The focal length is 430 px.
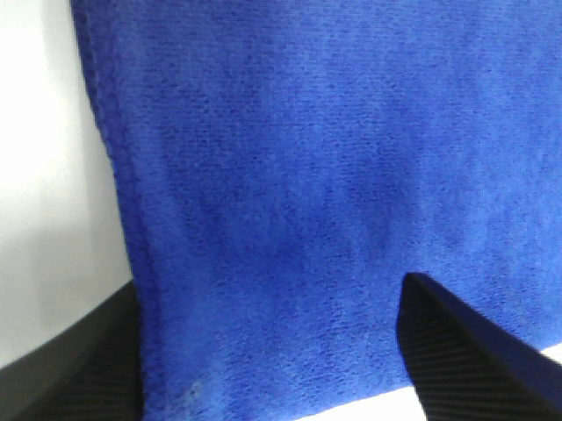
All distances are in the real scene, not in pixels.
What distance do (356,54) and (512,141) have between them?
67 millimetres

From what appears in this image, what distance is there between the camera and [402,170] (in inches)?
5.32

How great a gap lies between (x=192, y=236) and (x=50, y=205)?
3.4cm

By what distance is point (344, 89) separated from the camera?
123 millimetres

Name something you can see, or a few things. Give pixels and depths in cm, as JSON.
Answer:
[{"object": "towel", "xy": [308, 175], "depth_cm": 12.3}]

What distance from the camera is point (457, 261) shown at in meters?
0.150

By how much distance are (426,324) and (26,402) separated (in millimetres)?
81

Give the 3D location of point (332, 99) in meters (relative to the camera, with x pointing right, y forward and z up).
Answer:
(0.015, 0.122, 0.026)

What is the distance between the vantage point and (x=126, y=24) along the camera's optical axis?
0.324ft

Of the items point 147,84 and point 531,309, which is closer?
point 147,84

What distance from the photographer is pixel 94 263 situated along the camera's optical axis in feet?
0.360

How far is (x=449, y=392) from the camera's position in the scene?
92mm

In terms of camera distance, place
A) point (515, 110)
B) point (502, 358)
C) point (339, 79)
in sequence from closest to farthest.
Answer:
point (502, 358)
point (339, 79)
point (515, 110)

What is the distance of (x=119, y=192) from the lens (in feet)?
0.335

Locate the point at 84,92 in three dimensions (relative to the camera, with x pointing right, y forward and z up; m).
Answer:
(-0.045, 0.101, 0.023)

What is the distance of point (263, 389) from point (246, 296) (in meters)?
0.029

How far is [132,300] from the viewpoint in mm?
100
